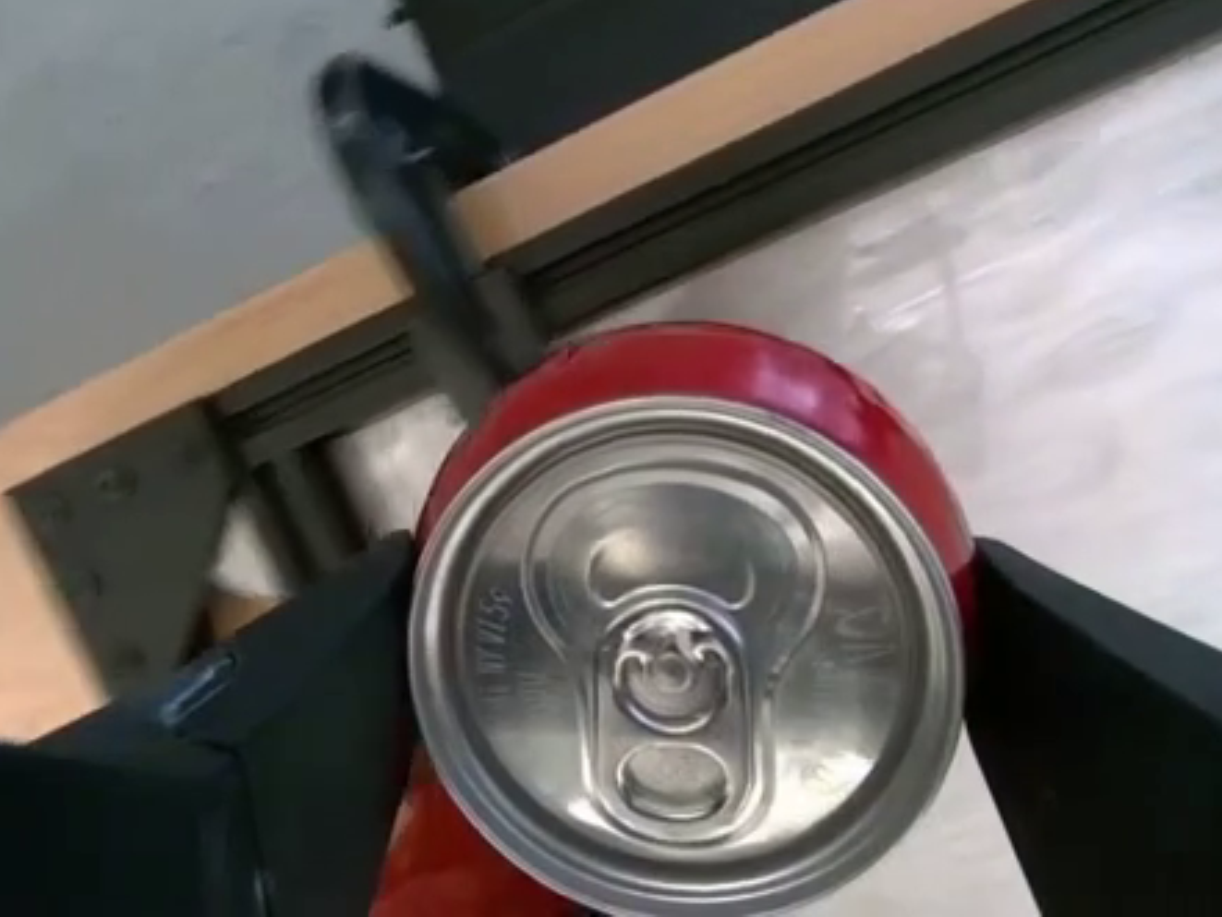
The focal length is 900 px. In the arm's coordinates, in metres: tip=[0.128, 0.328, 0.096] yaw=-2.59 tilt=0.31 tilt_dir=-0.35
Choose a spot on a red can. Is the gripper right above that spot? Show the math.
Red can: at (685, 646)
Going straight down, the gripper lands at: (659, 584)
Offset right in the picture: about 0.005 m
Offset up in the picture: about -0.002 m
Picture right, in the arm's axes = (cos(yaw), sin(yaw)) = (cos(-2.59), sin(-2.59)) = (-0.852, -0.524)
Picture up, in the arm's axes = (-sin(yaw), cos(yaw)) = (0.524, -0.852)
Move = offset right * picture right + offset up * picture up = 0.005 * (-0.852, -0.524) + (-0.002) * (0.524, -0.852) = (-0.005, -0.001) m
Goal = tip + move = (0.128, 0.328) + (-0.005, -0.001) = (0.123, 0.327) m
Distance to move = sqrt((-0.005)^2 + (-0.001)^2) = 0.005 m
Lined up (within 0.02 m)? 0.005 < 0.02, so yes
